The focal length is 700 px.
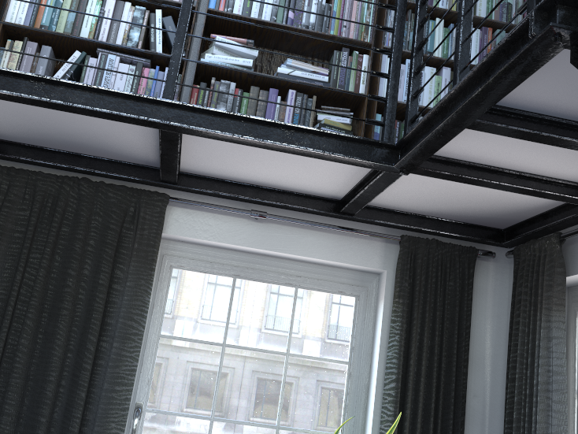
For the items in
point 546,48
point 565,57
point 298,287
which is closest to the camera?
point 546,48

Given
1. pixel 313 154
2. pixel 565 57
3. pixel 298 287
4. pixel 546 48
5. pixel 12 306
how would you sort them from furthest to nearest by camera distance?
pixel 298 287, pixel 12 306, pixel 313 154, pixel 565 57, pixel 546 48

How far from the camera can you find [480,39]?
362 cm

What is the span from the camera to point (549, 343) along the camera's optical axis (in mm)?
2976

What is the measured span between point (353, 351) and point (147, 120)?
1678 mm

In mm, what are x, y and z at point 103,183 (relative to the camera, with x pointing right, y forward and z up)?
(-871, 3293, 160)

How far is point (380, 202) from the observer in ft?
11.2

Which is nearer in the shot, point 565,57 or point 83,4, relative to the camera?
point 565,57

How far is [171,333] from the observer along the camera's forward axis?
344cm

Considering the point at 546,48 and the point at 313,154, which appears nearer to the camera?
the point at 546,48

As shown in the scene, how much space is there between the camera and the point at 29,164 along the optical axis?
3.34m

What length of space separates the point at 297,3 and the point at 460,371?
1.98m

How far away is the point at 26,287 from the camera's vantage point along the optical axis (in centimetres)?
315

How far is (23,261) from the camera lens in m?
3.14

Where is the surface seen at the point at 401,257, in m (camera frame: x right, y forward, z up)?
(0.56, 3.47, -0.20)

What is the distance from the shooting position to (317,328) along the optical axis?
11.7 feet

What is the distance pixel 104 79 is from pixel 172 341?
4.24ft

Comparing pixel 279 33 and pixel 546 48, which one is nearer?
pixel 546 48

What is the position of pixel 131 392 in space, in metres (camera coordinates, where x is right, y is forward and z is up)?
(-0.70, 3.19, -0.78)

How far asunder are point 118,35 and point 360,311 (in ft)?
5.94

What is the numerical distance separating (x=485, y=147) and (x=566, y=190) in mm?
482

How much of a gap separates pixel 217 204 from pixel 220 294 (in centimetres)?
45

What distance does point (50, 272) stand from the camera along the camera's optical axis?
3180 mm
